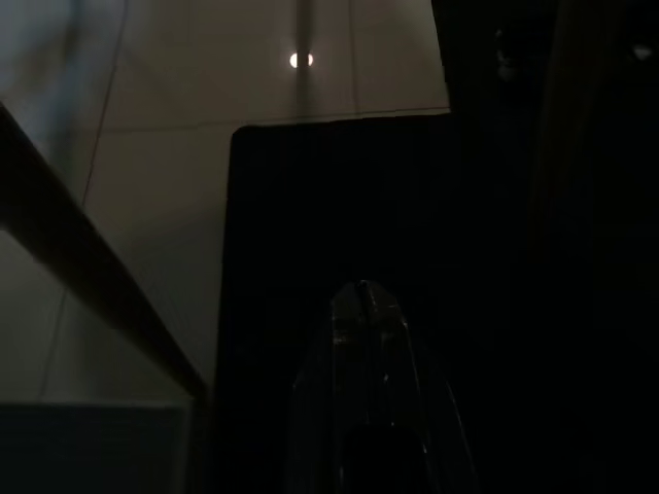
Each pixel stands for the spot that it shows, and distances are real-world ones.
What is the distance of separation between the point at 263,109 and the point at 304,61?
157mm

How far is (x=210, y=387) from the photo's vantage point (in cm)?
67.0

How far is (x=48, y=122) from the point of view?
3.007 feet

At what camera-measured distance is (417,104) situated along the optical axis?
2.808 ft

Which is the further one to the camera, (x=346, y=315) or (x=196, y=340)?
(x=196, y=340)

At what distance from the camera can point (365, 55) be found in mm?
918

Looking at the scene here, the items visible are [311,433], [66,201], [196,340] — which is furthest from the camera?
[196,340]

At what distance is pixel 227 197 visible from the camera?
2.676 ft

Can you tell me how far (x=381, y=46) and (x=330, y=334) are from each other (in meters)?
0.971

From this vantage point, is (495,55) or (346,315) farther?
(495,55)

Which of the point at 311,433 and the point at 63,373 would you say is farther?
the point at 63,373

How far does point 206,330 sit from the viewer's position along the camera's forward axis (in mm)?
713

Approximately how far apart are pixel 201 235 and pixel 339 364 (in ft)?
2.483

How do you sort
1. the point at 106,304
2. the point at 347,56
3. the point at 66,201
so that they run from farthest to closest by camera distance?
the point at 347,56 > the point at 106,304 > the point at 66,201

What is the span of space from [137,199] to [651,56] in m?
1.100

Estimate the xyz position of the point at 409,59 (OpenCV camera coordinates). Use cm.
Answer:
(18.3, -41.7, 90.2)

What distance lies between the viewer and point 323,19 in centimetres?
97.2

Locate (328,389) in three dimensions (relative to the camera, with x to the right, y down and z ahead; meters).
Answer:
(0.000, 0.025, 0.073)

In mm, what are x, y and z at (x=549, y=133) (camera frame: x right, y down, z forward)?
(256, -130, 464)

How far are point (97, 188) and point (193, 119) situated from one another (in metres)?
0.247

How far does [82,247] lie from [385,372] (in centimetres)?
32.7

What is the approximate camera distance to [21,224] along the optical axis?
28.0 cm

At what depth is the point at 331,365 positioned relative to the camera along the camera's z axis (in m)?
0.077
